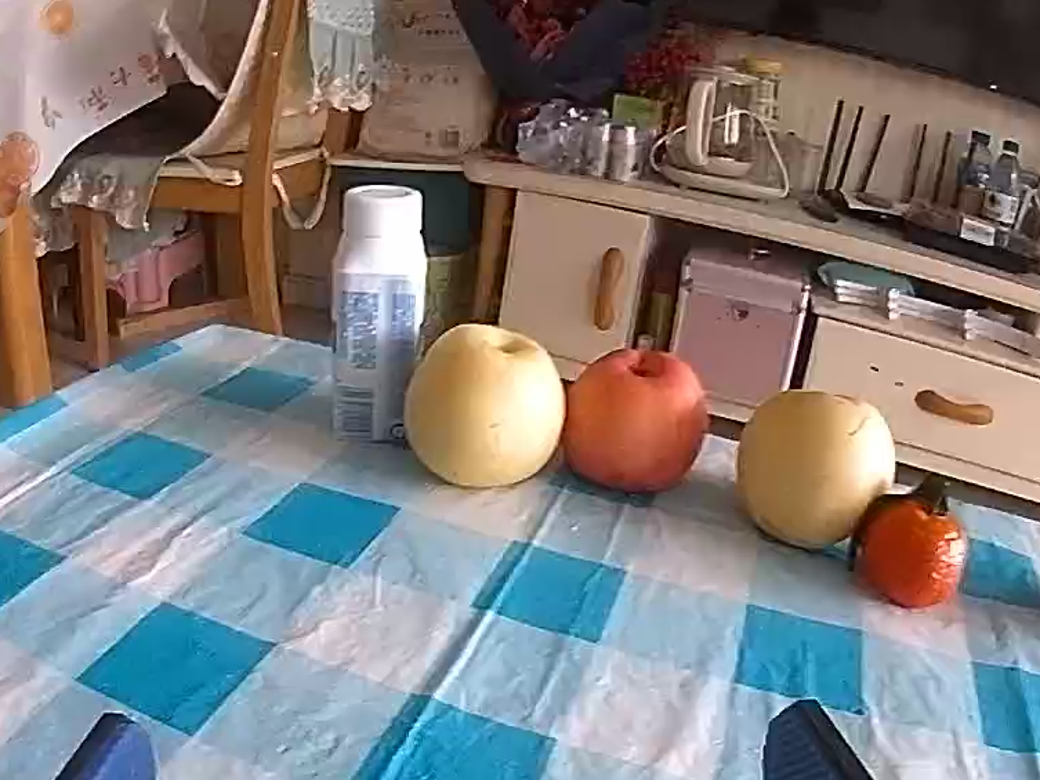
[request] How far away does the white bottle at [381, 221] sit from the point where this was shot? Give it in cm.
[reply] Maybe 40.4cm.
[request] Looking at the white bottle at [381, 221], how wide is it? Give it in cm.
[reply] Looks like 4.6cm.
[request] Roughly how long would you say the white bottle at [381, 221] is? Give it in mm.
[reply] 137mm or so.
